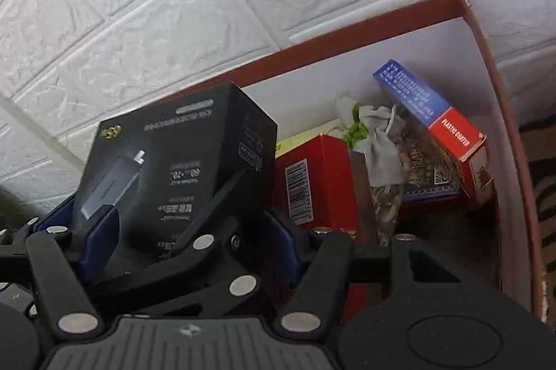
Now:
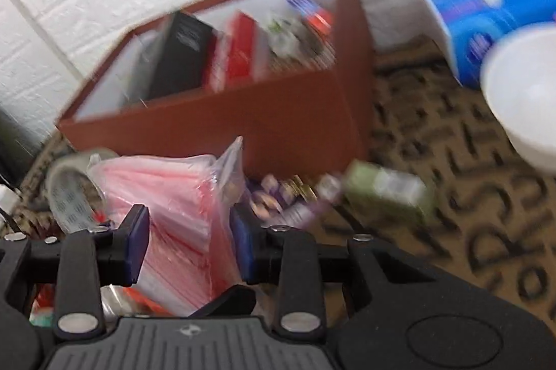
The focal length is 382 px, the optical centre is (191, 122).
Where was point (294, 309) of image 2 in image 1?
on the gripper
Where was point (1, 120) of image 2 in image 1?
[3, 194]
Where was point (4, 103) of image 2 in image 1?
[1, 180]
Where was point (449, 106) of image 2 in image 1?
out of view
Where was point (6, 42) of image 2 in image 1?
out of view
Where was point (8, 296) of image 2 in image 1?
on the gripper
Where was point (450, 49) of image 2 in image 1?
out of view
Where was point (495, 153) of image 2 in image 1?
out of view
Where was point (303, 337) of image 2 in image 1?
on the gripper
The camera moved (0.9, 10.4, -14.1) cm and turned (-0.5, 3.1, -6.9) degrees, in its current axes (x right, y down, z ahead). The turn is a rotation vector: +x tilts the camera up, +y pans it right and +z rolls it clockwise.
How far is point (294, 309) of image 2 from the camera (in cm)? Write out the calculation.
Same point in image 1: it moves with the camera, so can't triangulate
Depth by eye ≈ 6.1 cm
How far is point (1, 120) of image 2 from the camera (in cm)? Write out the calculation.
Same point in image 1: (3, 194)
Lens distortion: too large to triangulate
Depth by eye ≈ 86.4 cm
